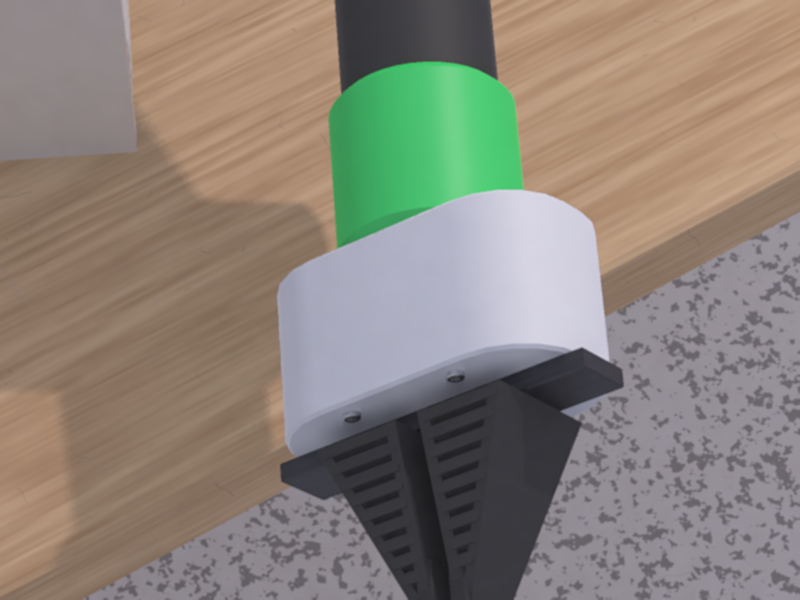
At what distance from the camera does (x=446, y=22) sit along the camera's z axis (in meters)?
0.87

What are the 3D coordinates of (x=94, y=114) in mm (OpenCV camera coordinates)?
(-98, -59, 1015)

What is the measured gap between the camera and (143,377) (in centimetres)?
98.4

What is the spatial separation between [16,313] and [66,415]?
1.65 inches

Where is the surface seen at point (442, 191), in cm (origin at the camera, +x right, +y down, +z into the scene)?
(1.1, -2.9, 84.1)

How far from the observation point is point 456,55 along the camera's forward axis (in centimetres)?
86.8

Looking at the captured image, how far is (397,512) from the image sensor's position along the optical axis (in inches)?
32.39

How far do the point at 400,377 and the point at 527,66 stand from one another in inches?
10.08

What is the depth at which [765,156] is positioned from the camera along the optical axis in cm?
103.2

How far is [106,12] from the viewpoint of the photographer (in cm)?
97.4

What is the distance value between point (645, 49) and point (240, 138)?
139 millimetres

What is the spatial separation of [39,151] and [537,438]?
0.888ft

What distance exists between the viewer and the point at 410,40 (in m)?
0.87

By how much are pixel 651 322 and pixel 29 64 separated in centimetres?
100.3

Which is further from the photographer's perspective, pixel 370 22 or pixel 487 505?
pixel 370 22

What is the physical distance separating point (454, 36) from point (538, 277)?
0.290ft

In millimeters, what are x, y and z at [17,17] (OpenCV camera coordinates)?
(-117, -86, 972)

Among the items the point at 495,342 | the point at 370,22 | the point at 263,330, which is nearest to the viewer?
the point at 495,342

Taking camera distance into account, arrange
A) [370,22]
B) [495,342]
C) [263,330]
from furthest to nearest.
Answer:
[263,330] → [370,22] → [495,342]

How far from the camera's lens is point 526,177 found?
1027 millimetres

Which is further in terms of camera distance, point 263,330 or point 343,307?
point 263,330

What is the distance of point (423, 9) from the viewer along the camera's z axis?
0.87m
